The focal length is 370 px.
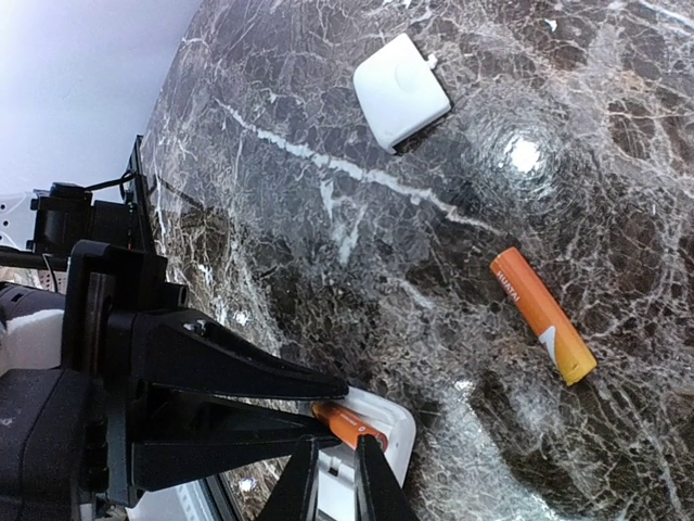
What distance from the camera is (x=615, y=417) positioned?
7.8 centimetres

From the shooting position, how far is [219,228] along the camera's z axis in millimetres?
258

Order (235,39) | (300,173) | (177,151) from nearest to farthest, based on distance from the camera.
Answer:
(300,173) → (235,39) → (177,151)

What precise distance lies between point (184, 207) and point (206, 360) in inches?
9.68

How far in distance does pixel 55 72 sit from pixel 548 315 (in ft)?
2.148

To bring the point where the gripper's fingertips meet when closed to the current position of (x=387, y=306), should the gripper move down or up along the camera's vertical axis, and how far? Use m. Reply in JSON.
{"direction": "up", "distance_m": 0.034}

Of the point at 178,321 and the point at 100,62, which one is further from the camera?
the point at 100,62

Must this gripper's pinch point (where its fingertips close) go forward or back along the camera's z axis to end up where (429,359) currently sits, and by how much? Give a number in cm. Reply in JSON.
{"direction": "forward", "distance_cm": 3.3}

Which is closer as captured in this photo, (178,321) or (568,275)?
(568,275)

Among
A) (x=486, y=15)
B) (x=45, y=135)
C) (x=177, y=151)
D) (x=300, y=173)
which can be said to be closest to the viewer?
(x=486, y=15)

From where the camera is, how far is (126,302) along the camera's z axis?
118mm

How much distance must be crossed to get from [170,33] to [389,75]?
490mm

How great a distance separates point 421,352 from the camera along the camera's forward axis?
0.129 metres

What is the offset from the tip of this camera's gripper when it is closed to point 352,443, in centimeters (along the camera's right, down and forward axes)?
(0.5, 1.0, 2.2)

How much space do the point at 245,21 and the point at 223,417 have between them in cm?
31.5

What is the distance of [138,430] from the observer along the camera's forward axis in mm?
105

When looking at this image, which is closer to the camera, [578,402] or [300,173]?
[578,402]

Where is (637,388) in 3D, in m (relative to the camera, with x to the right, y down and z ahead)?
(0.082, 0.035, 0.075)

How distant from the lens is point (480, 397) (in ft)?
0.362

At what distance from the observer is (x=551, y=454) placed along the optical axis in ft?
0.294

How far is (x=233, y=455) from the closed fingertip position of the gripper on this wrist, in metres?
0.041

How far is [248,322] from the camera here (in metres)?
0.218

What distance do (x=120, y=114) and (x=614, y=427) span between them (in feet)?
2.231

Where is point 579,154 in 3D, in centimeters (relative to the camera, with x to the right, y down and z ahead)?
(7.3, -3.2, 9.3)

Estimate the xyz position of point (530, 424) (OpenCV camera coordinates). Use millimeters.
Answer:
(60, 50, 96)

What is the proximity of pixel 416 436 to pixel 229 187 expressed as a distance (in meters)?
0.203

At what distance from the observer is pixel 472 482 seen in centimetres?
10.7
